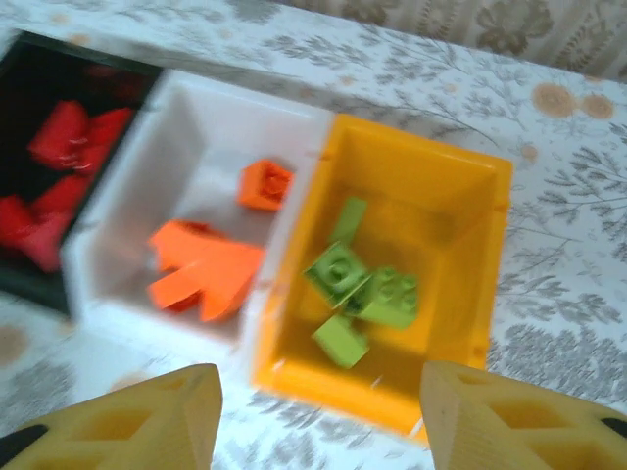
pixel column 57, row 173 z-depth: 31.2 cm.
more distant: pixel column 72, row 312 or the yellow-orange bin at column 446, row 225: The yellow-orange bin at column 446, row 225.
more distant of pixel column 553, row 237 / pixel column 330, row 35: Pixel column 330, row 35.
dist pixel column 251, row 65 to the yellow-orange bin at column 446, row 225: 23.6 cm.
